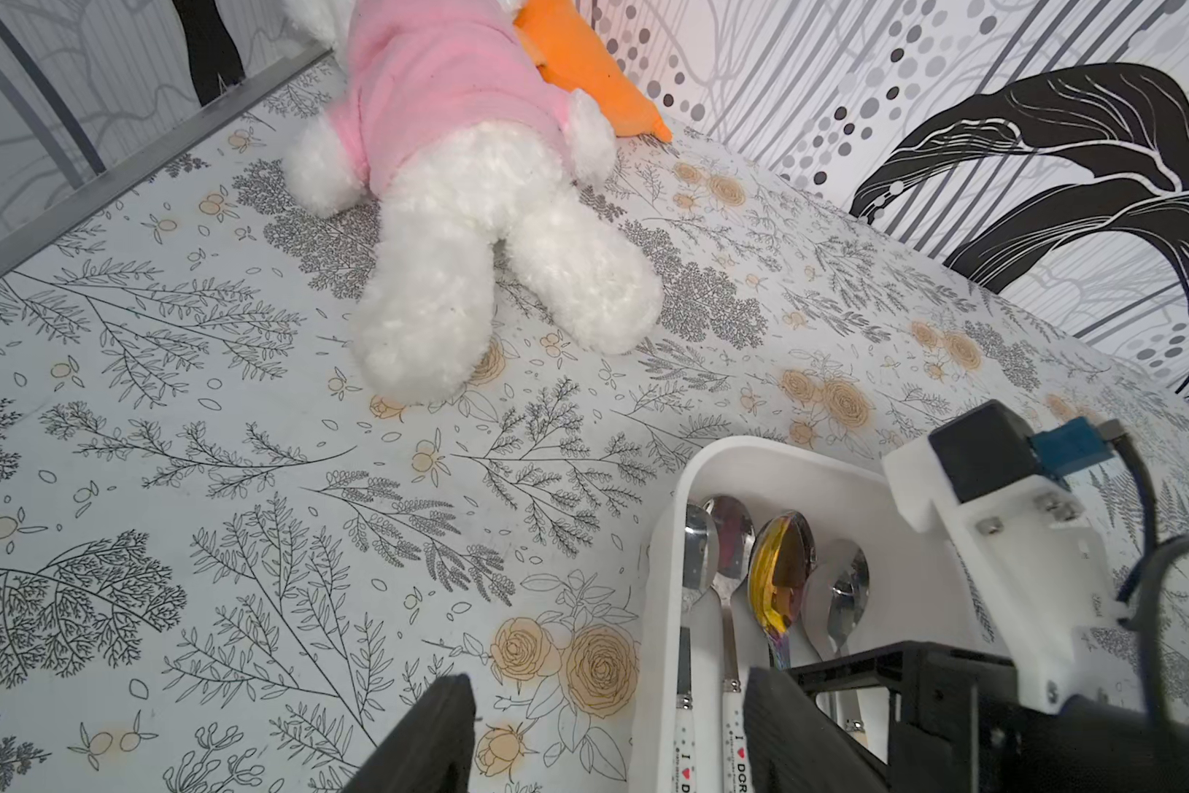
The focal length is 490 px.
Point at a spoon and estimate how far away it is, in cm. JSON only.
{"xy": [785, 554], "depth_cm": 26.4}
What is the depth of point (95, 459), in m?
0.223
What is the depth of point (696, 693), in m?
0.248
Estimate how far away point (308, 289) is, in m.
0.291
